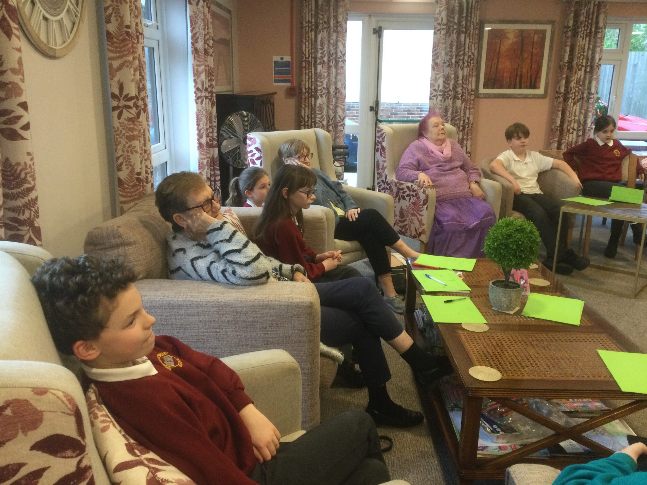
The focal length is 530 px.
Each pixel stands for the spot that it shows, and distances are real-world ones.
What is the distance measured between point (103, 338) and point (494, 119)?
5511 millimetres

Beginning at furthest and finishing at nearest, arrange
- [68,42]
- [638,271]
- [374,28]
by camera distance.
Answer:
1. [374,28]
2. [638,271]
3. [68,42]

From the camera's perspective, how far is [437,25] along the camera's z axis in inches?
211

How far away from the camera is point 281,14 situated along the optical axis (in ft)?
17.5

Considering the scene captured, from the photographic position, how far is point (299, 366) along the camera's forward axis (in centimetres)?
160

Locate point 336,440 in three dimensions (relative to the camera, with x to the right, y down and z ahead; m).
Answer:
(0.03, 0.44, 1.19)

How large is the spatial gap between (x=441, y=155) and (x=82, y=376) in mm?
3234

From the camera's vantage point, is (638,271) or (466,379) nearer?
(466,379)

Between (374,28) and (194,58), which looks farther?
(374,28)

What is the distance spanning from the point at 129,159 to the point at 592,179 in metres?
3.58

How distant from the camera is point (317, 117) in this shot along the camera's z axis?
5.45m

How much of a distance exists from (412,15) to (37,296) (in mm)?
5361

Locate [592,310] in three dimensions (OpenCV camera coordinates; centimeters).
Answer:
(102, 26, 203)

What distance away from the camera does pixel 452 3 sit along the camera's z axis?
5.29m

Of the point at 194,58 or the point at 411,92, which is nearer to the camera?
the point at 194,58

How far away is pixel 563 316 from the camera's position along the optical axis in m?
1.97

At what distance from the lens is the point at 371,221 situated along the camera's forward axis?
2980 mm

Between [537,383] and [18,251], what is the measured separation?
54.1 inches

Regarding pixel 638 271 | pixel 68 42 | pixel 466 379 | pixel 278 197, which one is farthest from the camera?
pixel 638 271

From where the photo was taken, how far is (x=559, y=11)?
5.42 meters

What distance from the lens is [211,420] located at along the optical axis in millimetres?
1060

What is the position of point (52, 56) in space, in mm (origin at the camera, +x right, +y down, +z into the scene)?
(-900, -618, 1772)

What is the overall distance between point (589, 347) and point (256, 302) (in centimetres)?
109
